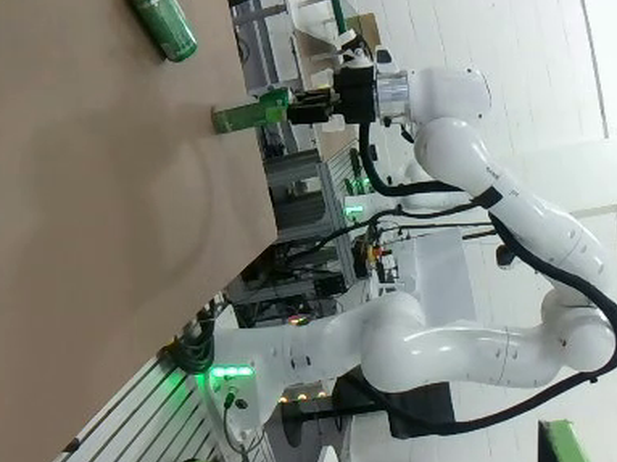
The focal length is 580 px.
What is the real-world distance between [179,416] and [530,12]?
4.231m

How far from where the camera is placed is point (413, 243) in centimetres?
307.3

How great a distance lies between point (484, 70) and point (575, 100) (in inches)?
30.43

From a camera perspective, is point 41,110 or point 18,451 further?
point 41,110

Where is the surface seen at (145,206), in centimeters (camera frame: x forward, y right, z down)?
(68.9, -19.7, -3.1)

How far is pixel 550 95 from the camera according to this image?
423.9 centimetres

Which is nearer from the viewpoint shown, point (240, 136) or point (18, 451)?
point (18, 451)

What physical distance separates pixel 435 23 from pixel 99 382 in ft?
14.175

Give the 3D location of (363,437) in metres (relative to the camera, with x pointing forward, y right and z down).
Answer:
(4.536, 0.429, 1.676)

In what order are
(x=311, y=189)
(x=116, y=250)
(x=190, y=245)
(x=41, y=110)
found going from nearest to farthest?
(x=41, y=110) < (x=116, y=250) < (x=190, y=245) < (x=311, y=189)

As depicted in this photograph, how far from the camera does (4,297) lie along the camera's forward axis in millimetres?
430

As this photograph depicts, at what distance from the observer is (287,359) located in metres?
1.019

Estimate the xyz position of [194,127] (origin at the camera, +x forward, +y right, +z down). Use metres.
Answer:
(0.869, -0.175, -0.157)

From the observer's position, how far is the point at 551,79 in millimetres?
4207

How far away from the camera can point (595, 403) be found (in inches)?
156.32

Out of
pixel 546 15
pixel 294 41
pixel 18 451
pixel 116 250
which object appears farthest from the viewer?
pixel 546 15

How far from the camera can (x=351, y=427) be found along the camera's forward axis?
15.447ft

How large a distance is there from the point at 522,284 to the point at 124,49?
4253 millimetres

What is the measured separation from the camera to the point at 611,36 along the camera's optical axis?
13.107 ft

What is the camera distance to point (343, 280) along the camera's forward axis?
3.001 m

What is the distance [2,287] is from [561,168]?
455.3cm

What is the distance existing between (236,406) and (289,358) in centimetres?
14.1

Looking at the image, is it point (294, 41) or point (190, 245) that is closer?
point (190, 245)
